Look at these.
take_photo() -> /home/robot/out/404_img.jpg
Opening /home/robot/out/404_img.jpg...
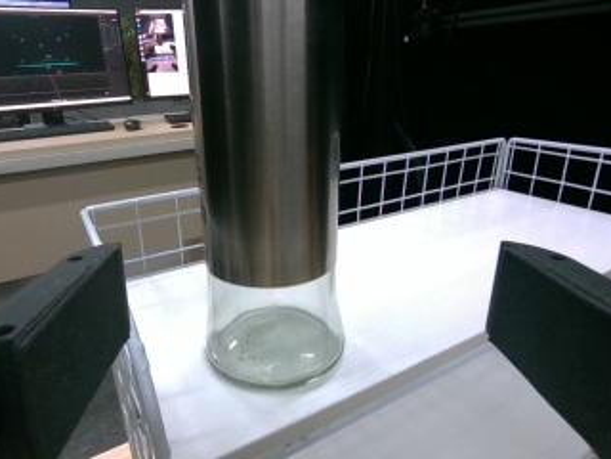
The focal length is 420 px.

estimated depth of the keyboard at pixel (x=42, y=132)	136.3 centimetres
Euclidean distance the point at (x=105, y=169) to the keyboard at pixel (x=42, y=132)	30.0 centimetres
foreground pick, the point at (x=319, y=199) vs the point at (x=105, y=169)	The point at (x=319, y=199)
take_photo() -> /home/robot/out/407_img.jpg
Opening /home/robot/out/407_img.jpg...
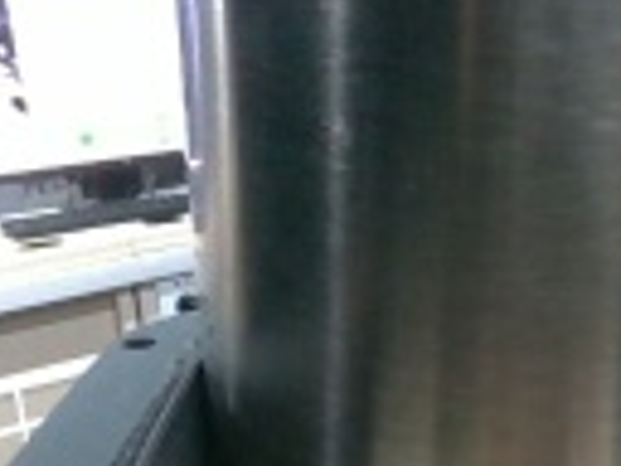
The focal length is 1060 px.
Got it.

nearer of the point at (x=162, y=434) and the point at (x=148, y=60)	The point at (x=162, y=434)
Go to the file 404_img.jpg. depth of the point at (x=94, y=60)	150.0 centimetres
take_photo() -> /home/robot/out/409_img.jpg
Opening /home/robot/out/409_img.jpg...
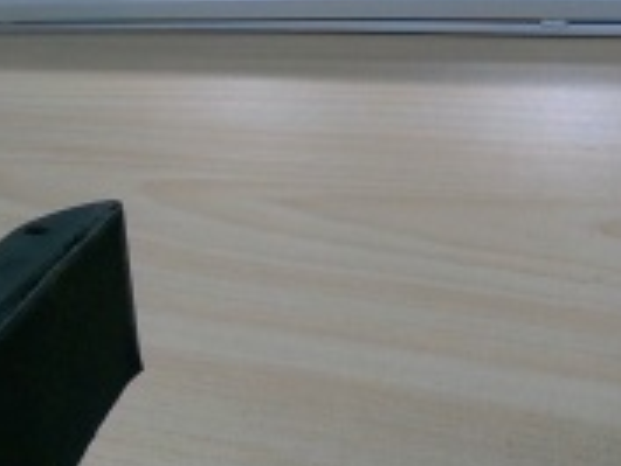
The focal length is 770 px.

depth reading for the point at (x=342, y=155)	25.6 centimetres
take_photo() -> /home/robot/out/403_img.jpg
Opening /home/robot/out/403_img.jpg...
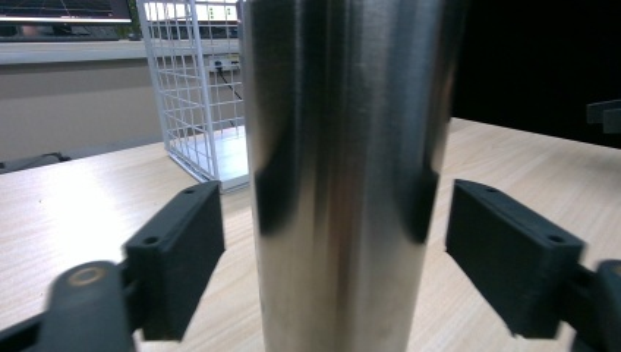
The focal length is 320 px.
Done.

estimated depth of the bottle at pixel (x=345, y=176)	6.5 centimetres
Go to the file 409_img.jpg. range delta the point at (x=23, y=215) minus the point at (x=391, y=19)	-6.3 centimetres
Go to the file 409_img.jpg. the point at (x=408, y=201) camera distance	23.1 centimetres
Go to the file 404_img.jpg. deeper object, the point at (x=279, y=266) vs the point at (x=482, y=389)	The point at (x=482, y=389)
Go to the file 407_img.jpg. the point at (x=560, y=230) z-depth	6.4 centimetres
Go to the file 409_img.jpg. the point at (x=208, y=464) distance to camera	17.3 centimetres
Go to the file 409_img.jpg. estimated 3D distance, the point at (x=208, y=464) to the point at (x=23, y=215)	12.7 centimetres
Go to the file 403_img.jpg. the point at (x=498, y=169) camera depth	40.5 centimetres
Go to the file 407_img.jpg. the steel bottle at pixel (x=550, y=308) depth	6.5 centimetres
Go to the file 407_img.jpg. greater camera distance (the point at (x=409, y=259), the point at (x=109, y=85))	The point at (x=109, y=85)
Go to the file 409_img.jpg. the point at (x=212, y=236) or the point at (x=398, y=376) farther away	The point at (x=212, y=236)
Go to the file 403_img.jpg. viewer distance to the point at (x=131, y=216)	28.6 centimetres
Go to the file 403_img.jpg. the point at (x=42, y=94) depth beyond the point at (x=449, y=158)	78.7 centimetres
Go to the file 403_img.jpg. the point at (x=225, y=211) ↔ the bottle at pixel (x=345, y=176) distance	25.2 centimetres
